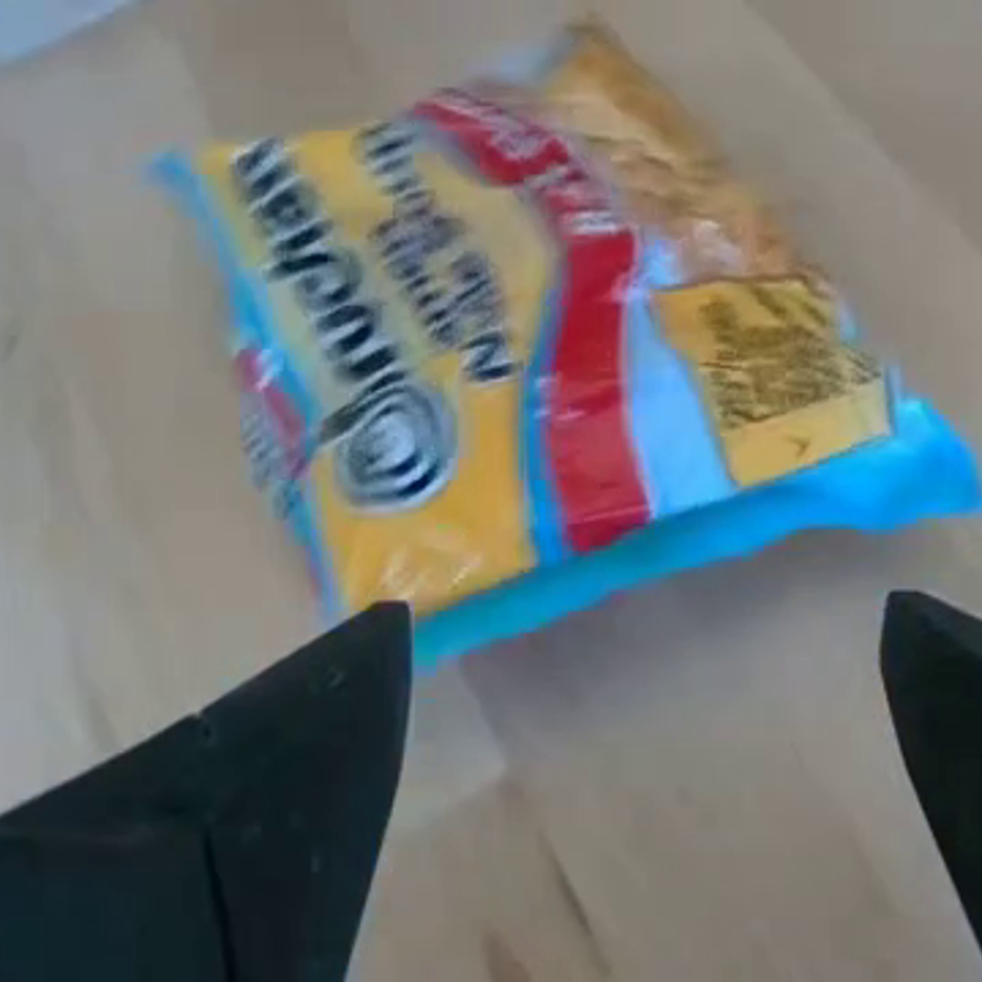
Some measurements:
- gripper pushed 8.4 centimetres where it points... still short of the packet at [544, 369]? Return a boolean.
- False
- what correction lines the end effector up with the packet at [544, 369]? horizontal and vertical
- Left by 1.5 centimetres and up by 2.2 centimetres
